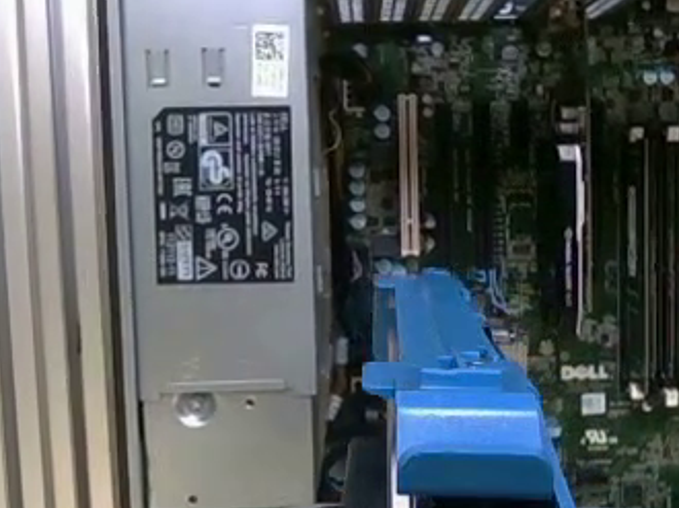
The depth of the spot at (336, 400) is 450 millimetres.
Comparing the spot at (326, 391) with the spot at (367, 243), the nearer to the camera is the spot at (326, 391).
Measured from the camera, the spot at (484, 208) is 441 millimetres away.
